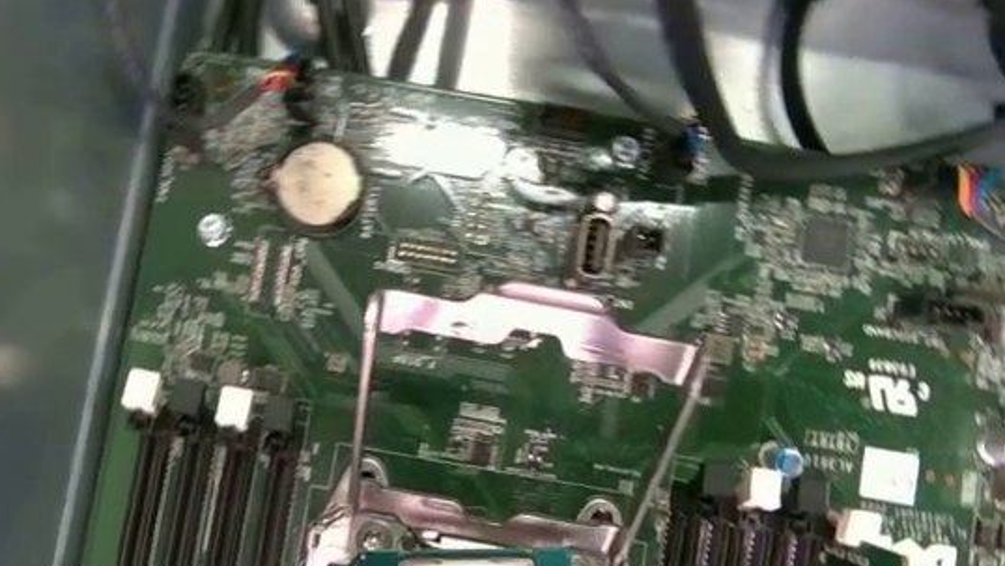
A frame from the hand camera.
For the green motherboard seen at (x=798, y=283) to be centred across the width of the image, it must move to the left.
Shifting the chip seen at (x=828, y=236) onto where the green motherboard seen at (x=798, y=283) is means going, along the camera's axes, 1 centimetre to the left, 1 centimetre down and 0 centimetres back.
